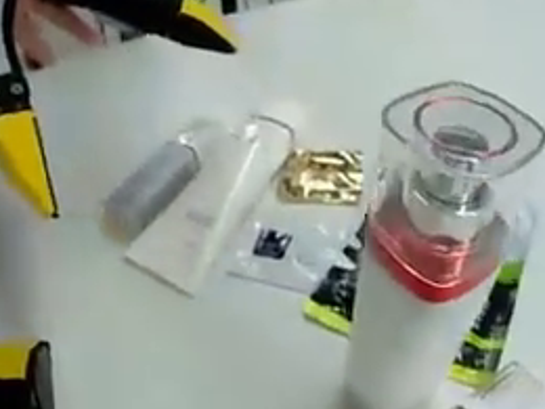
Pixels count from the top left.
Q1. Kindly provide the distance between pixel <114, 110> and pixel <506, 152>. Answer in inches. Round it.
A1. About 17 inches apart.

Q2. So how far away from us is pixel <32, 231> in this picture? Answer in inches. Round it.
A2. 13 inches from the camera.

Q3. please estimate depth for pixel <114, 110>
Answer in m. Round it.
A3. Roughly 0.44 metres.

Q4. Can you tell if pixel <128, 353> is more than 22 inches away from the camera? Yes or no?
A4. no

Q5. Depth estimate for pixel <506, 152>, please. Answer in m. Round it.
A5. 0.10 metres or so.

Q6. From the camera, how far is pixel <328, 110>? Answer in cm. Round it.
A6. I'd say 42 centimetres.

